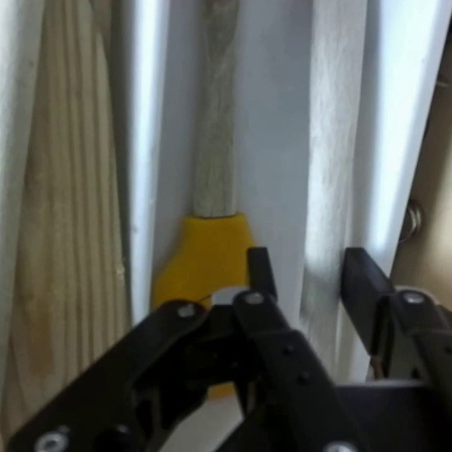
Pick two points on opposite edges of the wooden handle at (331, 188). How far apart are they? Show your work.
Actual span ≈ 1.6 cm
Opposite edges: (307, 187), (352, 189)
Apparent span = √((352 − 307)² + (189 − 187)²) = 45 px
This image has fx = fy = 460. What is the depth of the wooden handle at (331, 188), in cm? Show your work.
Depth = focal length × actual span ÷ apparent span = 460 × 1.6 ÷ 45 = 16.4 cm
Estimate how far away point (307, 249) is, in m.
0.17
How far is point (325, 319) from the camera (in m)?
0.17
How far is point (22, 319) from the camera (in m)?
0.13
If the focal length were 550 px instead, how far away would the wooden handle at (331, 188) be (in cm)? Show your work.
Depth = focal length × actual span ÷ apparent span = 550 × 1.6 ÷ 45 = 19.6 cm
